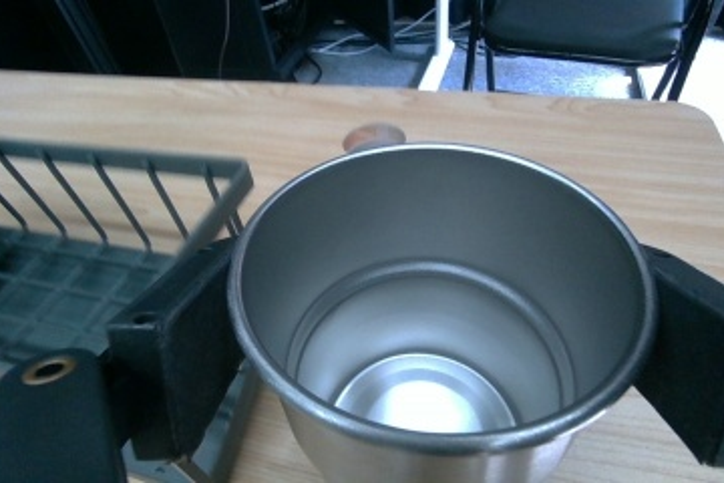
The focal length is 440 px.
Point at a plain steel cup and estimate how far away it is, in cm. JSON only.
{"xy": [443, 294], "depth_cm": 12.9}
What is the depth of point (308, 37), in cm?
186.9
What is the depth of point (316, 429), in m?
0.06
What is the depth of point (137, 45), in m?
1.39
